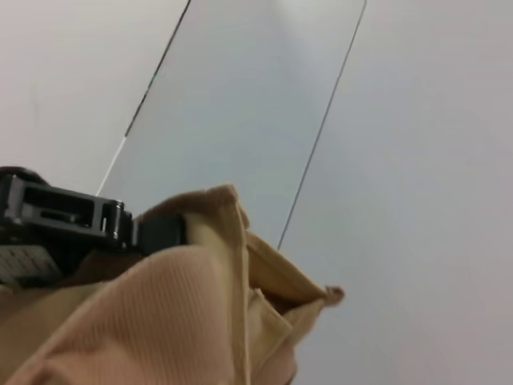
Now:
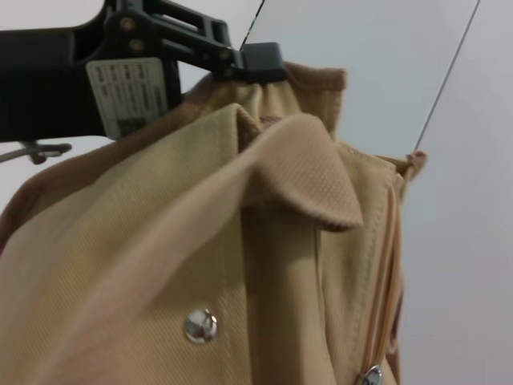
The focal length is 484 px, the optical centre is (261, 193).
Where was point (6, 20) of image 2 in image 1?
out of view
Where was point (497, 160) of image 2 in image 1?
[353, 224]
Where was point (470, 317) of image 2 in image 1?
[340, 364]
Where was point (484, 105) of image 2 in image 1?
[340, 178]
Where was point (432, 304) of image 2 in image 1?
[309, 355]
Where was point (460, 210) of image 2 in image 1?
[327, 269]
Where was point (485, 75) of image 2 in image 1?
[340, 154]
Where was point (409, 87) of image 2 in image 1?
[281, 163]
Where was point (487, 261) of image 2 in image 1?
[351, 312]
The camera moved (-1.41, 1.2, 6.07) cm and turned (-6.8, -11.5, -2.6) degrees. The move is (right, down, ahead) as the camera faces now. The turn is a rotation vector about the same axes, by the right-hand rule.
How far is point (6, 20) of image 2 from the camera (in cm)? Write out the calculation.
Same point in image 1: out of view, so can't triangulate
Depth by eye: about 63.3 cm
